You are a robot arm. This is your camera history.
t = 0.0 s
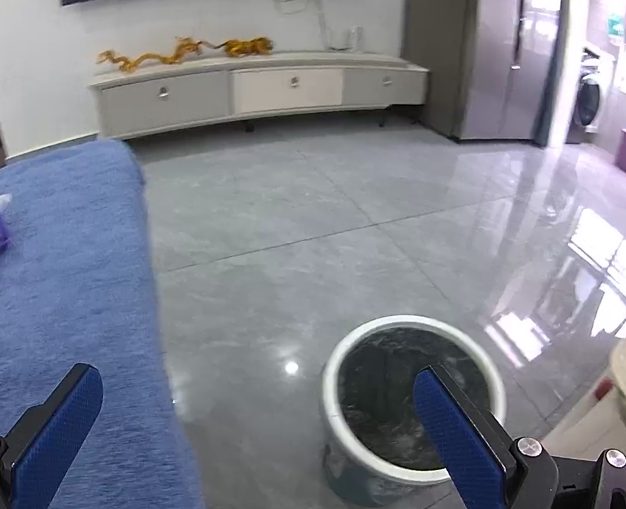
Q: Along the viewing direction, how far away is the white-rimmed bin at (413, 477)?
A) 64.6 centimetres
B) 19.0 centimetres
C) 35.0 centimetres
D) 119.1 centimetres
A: C) 35.0 centimetres
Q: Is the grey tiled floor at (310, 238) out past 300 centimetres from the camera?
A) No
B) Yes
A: A) No
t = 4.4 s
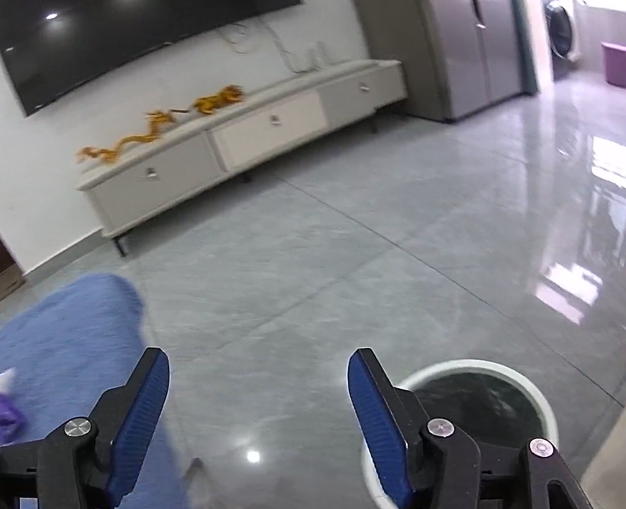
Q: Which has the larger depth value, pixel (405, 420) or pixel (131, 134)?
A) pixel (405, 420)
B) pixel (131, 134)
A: B) pixel (131, 134)
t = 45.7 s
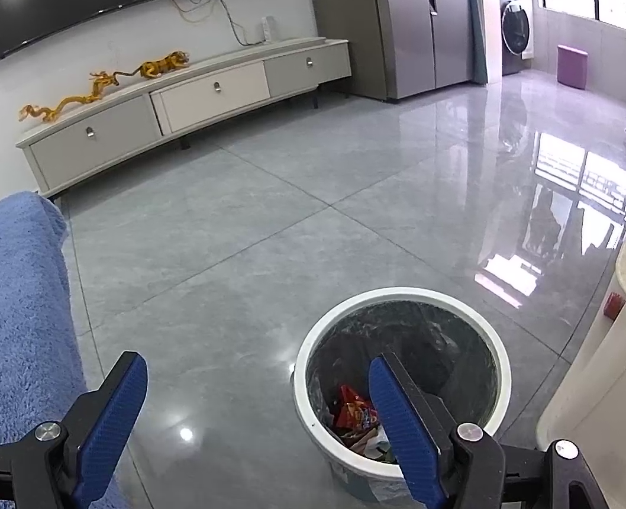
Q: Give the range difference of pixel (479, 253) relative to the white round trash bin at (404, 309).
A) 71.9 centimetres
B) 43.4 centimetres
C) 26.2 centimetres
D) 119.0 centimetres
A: B) 43.4 centimetres
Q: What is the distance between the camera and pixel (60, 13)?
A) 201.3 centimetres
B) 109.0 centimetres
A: B) 109.0 centimetres
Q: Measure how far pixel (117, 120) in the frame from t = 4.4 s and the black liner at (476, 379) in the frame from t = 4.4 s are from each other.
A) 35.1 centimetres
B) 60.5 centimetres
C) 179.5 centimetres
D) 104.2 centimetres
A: C) 179.5 centimetres
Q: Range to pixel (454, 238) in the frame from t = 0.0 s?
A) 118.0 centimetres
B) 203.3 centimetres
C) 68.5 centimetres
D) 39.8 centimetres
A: A) 118.0 centimetres
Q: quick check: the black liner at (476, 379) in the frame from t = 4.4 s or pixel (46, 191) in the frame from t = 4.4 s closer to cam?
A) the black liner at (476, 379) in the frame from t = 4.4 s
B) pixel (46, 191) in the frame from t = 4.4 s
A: A) the black liner at (476, 379) in the frame from t = 4.4 s
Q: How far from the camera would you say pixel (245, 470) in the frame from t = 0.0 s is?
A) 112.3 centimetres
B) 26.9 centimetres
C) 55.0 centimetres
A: C) 55.0 centimetres
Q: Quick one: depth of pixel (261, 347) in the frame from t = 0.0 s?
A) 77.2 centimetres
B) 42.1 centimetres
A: A) 77.2 centimetres
